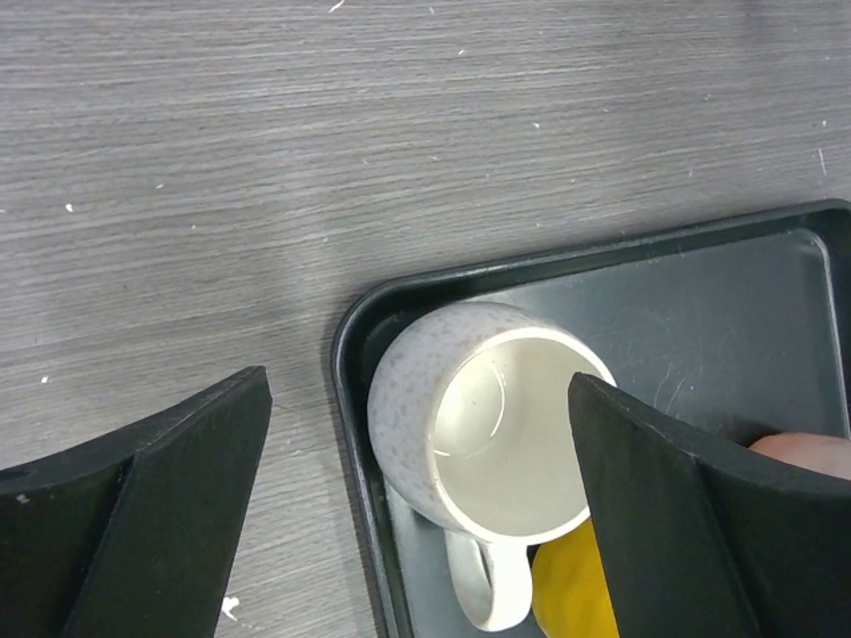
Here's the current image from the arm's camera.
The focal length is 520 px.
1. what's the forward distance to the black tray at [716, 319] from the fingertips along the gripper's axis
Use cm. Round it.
12 centimeters
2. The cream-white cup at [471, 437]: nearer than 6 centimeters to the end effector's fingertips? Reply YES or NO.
NO
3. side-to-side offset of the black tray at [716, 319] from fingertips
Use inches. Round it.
Right: 7 inches
